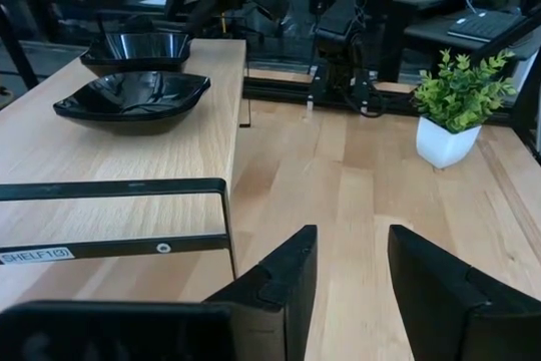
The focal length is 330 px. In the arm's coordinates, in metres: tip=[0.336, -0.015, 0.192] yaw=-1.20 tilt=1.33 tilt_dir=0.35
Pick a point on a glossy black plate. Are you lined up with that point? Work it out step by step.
Glossy black plate: pixel (135, 101)
Spot straight below the gripper: below the image
Offset right in the image ≈ -0.149 m
Offset up in the image ≈ 0.164 m
Image right, in the arm's axes = (cos(yaw), sin(yaw)) = (cos(-1.20), sin(-1.20)) = (0.362, -0.932)
Image up, in the arm's axes = (-sin(yaw), cos(yaw)) = (0.932, 0.362)
Move = offset right × image right + offset up × image up = -0.149 × (0.362, -0.932) + 0.164 × (0.932, 0.362) = (0.099, 0.198) m
Goal = tip + move = (0.336, -0.015) + (0.099, 0.198) = (0.435, 0.183) m
Length of the move = √(0.099² + 0.198²) = 0.221 m
Lined up (within 0.02 m)? 0.221 ≥ 0.02, so no
